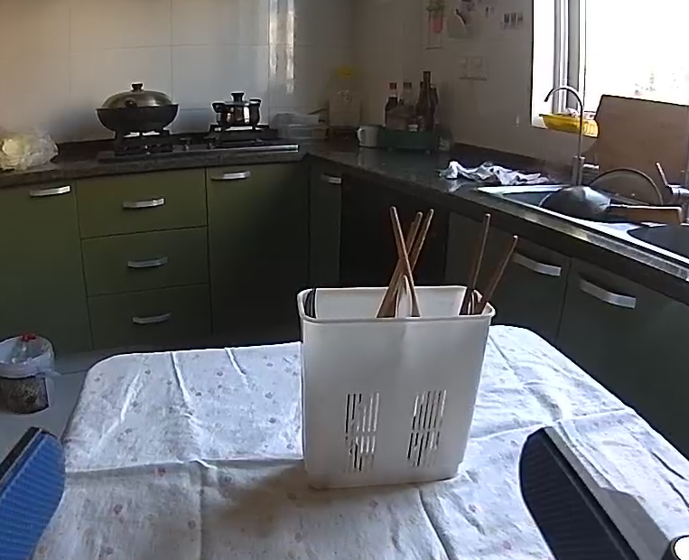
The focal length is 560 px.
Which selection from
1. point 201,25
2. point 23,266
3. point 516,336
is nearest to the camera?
point 516,336

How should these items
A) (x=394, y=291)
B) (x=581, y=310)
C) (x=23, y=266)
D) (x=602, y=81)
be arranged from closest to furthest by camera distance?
(x=394, y=291)
(x=581, y=310)
(x=602, y=81)
(x=23, y=266)

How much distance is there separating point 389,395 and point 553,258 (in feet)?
2.36

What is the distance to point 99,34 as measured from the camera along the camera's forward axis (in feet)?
6.83

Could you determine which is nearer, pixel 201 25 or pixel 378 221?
pixel 378 221

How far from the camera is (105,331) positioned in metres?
1.97

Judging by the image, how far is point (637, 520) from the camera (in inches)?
3.10

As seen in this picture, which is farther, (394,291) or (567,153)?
(567,153)

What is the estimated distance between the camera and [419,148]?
213.4 cm

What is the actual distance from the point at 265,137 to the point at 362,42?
0.75 meters

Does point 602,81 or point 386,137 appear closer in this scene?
point 602,81

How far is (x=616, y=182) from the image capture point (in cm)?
134.7

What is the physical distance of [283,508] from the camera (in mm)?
417

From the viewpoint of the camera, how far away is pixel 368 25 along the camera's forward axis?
248.0 cm

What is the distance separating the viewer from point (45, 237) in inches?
68.86

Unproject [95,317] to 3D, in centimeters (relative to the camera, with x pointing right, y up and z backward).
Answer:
(-93.0, -14.1, -193.3)

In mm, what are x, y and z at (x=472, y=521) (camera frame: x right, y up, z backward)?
(106, -192, -407)

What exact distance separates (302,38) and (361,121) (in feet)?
1.64

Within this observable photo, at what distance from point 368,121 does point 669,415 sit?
6.745ft

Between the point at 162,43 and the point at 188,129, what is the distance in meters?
0.42

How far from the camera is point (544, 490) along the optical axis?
3.98 inches

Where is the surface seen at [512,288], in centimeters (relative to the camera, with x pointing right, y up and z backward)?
(35.7, -1.8, -114.3)

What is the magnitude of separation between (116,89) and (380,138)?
1.17m
